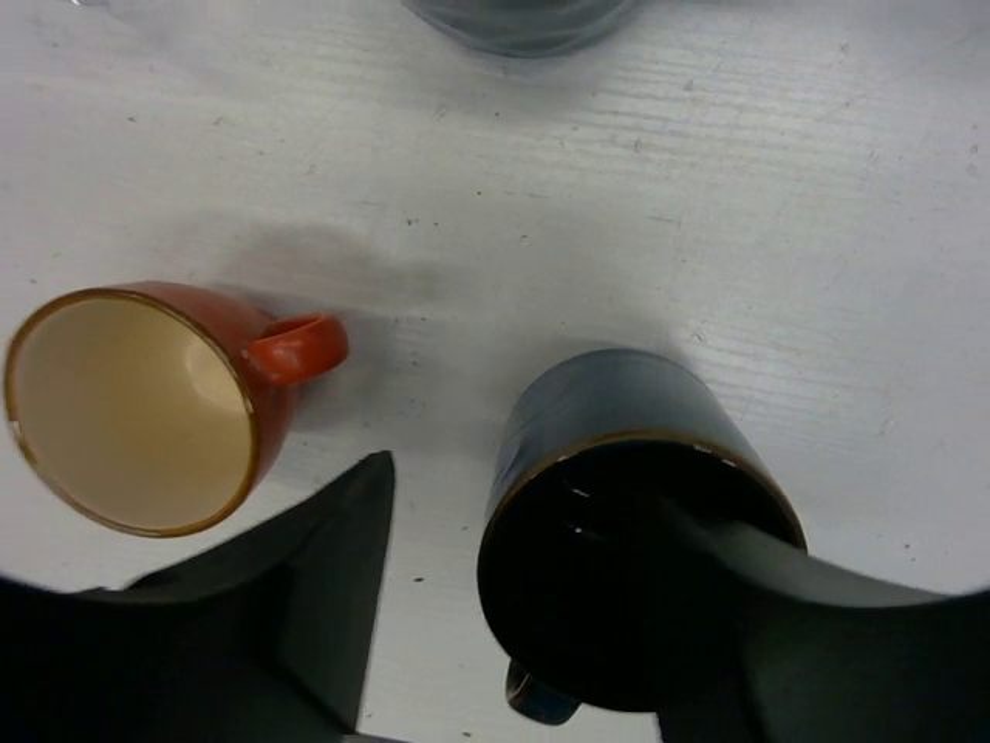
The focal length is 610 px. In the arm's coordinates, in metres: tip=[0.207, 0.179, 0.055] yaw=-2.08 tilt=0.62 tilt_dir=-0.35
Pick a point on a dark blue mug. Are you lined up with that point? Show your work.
Dark blue mug: at (634, 542)
Going straight down, the gripper lands at: (501, 454)
Gap right in the image ≈ 0.030 m
Gap up in the image ≈ -0.009 m
Image right, in the arm's axes = (cos(yaw), sin(yaw)) = (cos(-2.08), sin(-2.08)) = (-0.487, -0.873)
Image up, in the arm's axes = (-sin(yaw), cos(yaw)) = (0.873, -0.487)
Move = gap right · image right + gap up · image up = 0.030 · (-0.487, -0.873) + (-0.009) · (0.873, -0.487) = (-0.022, -0.022) m
Target = tip + move = (0.207, 0.179) + (-0.022, -0.022) = (0.185, 0.157) m
Length of the move = √((-0.022)² + (-0.022)²) = 0.031 m
Lined up (within 0.02 m)? 0.031 ≥ 0.02, so no
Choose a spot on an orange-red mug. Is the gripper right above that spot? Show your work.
Orange-red mug: at (139, 403)
Going straight down, the gripper lands at: (501, 454)
Gap right in the image ≈ -0.107 m
Gap up in the image ≈ 0.005 m
Image right, in the arm's axes = (cos(yaw), sin(yaw)) = (cos(-2.08), sin(-2.08)) = (-0.487, -0.873)
Image up, in the arm's axes = (-sin(yaw), cos(yaw)) = (0.873, -0.487)
Move = gap right · image right + gap up · image up = -0.107 · (-0.487, -0.873) + 0.005 · (0.873, -0.487) = (0.056, 0.091) m
Target = tip + move = (0.207, 0.179) + (0.056, 0.091) = (0.263, 0.270) m
Length of the move = √(0.056² + 0.091²) = 0.107 m
Lined up (within 0.02 m)? 0.107 ≥ 0.02, so no
